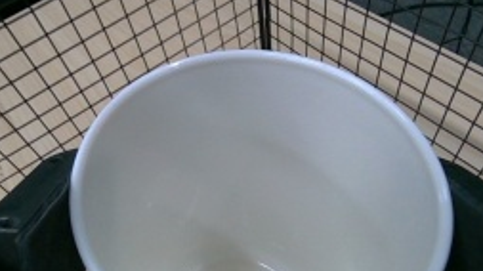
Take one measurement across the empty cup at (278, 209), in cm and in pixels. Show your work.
Actual size ≈ 6.4 cm
Endpoints: (71, 209), (451, 209)
Size in the image = 451 − 71 = 380 px
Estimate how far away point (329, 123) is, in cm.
9.0
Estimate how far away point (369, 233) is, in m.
0.091
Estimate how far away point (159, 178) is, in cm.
9.7
